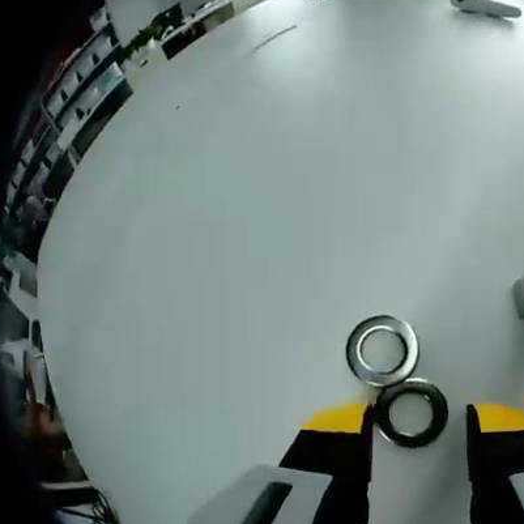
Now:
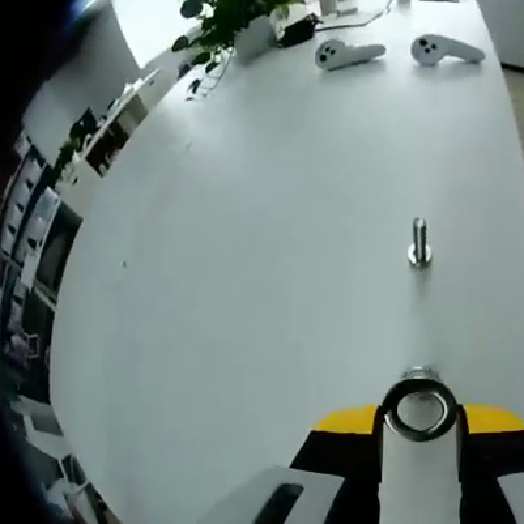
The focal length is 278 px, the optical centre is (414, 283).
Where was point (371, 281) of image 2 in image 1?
[495, 175]
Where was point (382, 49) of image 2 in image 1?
[517, 11]
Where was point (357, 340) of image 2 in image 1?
[465, 229]
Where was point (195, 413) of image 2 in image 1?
[184, 273]
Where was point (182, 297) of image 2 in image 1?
[233, 140]
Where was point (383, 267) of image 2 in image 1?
[511, 167]
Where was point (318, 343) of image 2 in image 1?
[409, 216]
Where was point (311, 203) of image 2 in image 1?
[434, 90]
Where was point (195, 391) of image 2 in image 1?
[198, 244]
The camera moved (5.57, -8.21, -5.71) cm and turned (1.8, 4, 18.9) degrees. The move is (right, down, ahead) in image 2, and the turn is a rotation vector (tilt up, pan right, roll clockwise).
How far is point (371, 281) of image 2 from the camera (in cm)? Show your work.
Same point in image 1: (495, 175)
Lens distortion: too large to triangulate
Depth by eye ~ 24.3 cm
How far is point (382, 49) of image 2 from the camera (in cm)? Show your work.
Same point in image 1: (517, 11)
Lens distortion: too large to triangulate
Depth by eye ~ 38.1 cm
